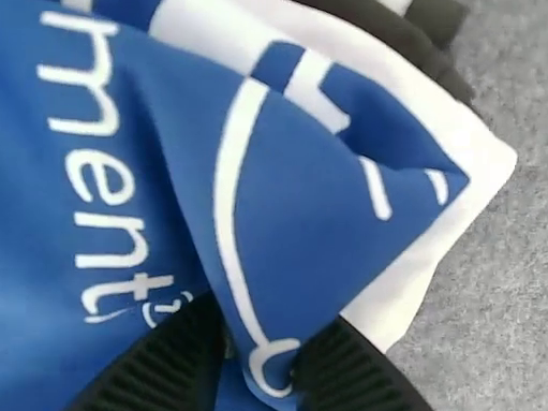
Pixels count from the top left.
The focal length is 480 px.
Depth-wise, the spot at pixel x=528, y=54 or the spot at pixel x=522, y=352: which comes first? The spot at pixel x=528, y=54.
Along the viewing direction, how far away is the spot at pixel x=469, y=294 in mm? 188 mm.
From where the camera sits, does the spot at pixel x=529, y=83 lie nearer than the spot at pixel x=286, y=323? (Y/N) N.
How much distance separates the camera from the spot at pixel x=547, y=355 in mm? 192 mm.
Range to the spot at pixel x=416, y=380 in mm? 202 mm.
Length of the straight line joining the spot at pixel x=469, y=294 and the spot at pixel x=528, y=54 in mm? 90 mm.
